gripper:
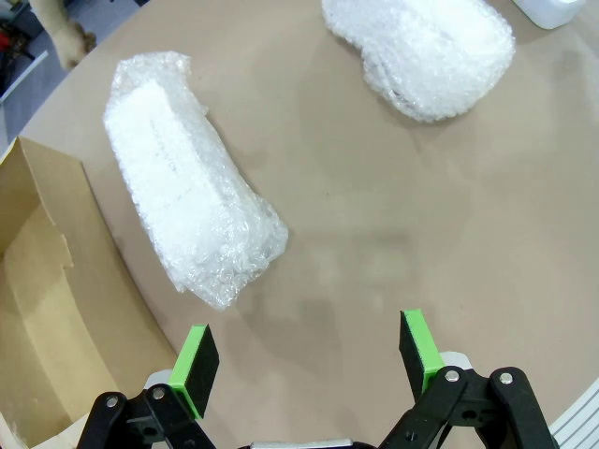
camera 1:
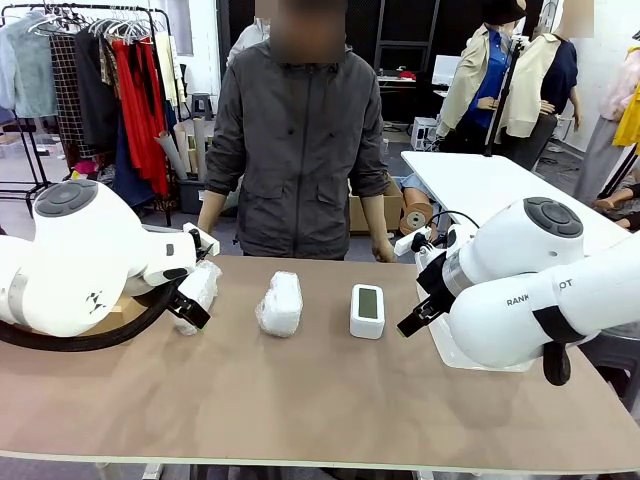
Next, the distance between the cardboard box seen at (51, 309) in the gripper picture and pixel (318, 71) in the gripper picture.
35.3 cm

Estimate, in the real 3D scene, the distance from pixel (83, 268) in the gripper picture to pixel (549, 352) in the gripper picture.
36.8 cm

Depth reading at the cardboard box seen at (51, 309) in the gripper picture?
28.3 cm

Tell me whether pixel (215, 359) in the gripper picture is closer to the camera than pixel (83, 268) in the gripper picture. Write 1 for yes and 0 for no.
1

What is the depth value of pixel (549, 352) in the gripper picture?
21.1 cm

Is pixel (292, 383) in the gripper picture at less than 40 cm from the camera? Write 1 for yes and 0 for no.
1

